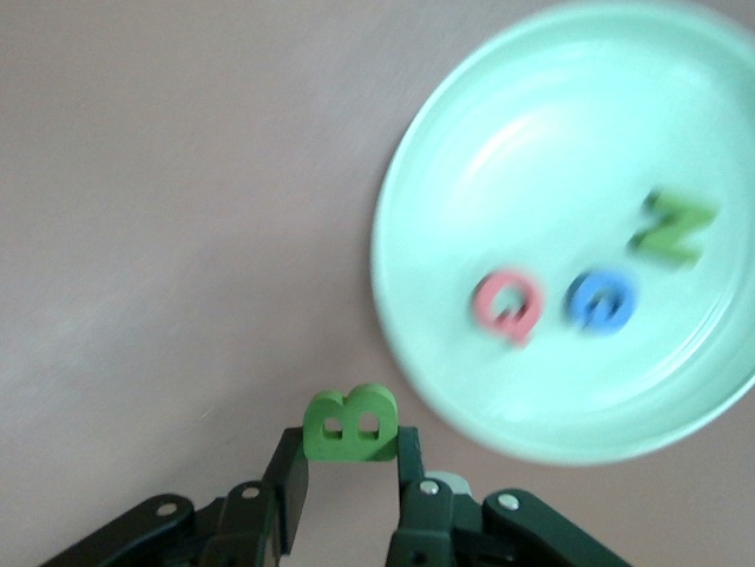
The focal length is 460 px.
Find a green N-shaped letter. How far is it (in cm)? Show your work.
Location: (685, 215)
Endpoints: (662, 256), (683, 199)
Span in pixels = √((683 − 662)² + (256 − 199)²) = 61 px
Real span ≈ 2.8 cm
Depth = focal length × real span / span in pixels = 460 × 2.8 / 61 = 21.1 cm
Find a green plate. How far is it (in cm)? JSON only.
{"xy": [525, 168], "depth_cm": 21.3}
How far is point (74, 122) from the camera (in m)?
0.204
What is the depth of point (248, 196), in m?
0.213
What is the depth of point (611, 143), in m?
0.212
